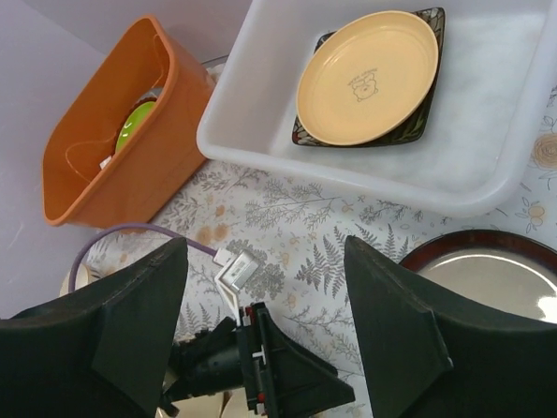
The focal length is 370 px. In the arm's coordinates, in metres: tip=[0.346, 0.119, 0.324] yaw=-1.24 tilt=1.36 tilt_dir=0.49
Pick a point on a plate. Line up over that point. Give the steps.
Plate: pixel (369, 76)
Where the gripper would land: (448, 318)
Gap right in the image ≈ -0.035 m
Gap up in the image ≈ 0.316 m
Image right, in the arm's axes = (cos(yaw), sin(yaw)) = (cos(-1.24), sin(-1.24)) = (0.325, -0.946)
Image up, in the arm's axes = (-sin(yaw), cos(yaw)) = (0.946, 0.325)
Move = gap right · image right + gap up · image up = -0.035 · (0.325, -0.946) + 0.316 · (0.946, 0.325) = (0.288, 0.136) m
Target = tip + move = (0.346, 0.119) + (0.288, 0.136) = (0.634, 0.255) m
Distance to move = √(0.288² + 0.136²) = 0.318 m
Lined up already (within 0.02 m)? 0.318 ≥ 0.02, so no
